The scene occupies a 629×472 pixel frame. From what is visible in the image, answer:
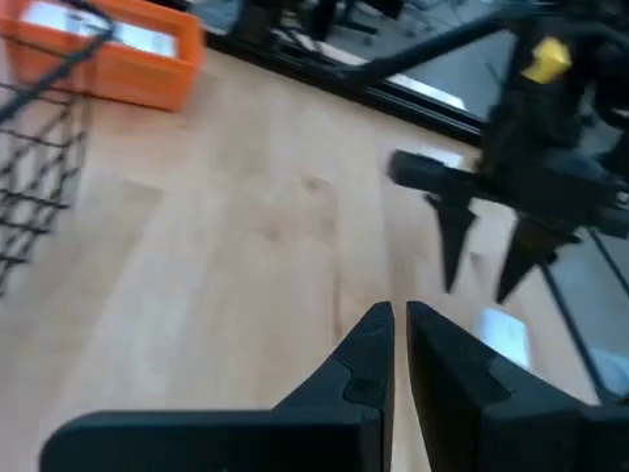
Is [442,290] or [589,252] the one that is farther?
[589,252]

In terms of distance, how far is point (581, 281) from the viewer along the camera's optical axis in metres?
1.998

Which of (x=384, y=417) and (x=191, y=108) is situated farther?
(x=191, y=108)

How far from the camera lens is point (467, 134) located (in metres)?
0.601

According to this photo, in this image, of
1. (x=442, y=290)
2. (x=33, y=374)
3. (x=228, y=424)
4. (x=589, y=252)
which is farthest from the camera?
(x=589, y=252)

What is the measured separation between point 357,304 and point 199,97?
28.3 centimetres

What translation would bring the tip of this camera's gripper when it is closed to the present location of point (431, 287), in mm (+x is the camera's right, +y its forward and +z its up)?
(80, 250, -24)

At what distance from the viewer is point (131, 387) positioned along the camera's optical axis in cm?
22.9

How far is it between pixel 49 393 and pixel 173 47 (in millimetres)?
355

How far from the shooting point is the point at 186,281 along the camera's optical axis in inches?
11.30

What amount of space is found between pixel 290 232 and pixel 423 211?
16.1cm

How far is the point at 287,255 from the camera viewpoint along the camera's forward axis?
0.332m

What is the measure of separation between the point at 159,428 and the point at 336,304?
0.278m

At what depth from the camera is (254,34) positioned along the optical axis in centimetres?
54.4

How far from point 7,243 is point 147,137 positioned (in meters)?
0.151

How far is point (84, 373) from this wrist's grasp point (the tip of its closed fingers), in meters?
0.190

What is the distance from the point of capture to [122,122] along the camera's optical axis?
1.258ft

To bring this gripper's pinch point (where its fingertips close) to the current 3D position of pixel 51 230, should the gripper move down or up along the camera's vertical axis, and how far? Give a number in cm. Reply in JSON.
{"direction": "up", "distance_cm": 2.4}

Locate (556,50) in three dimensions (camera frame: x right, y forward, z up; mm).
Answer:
(151, 250, 116)

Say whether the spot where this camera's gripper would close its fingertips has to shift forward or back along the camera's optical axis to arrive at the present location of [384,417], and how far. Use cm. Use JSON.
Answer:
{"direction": "back", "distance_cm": 4.6}

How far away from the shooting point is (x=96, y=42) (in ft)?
0.708

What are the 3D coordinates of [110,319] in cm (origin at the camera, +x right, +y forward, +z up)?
(-11.5, 25.3, -4.8)

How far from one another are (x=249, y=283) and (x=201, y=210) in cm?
7.7

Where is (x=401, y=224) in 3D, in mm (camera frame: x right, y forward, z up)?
(86, 410, 11)

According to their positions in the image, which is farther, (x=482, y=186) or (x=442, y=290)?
(x=442, y=290)

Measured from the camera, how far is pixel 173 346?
0.827 ft

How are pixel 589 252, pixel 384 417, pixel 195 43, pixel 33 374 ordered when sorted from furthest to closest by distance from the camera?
pixel 589 252
pixel 195 43
pixel 33 374
pixel 384 417
